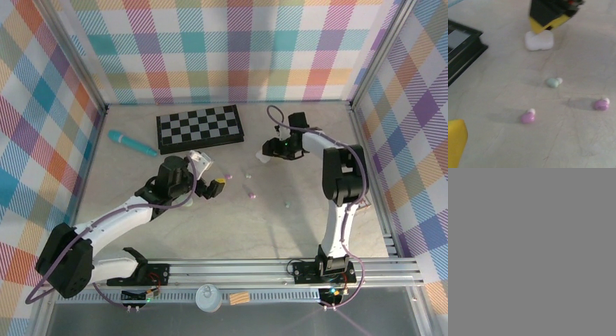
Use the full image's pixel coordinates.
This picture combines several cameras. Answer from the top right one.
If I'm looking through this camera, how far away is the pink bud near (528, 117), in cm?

Roughly 25.6 centimeters.

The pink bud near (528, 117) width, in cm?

Best guess: 2.2 centimeters.

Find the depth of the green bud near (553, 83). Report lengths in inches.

It's roughly 11.7 inches from the lens.

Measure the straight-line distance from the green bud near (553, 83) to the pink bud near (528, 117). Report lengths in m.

Looks like 0.074 meters.

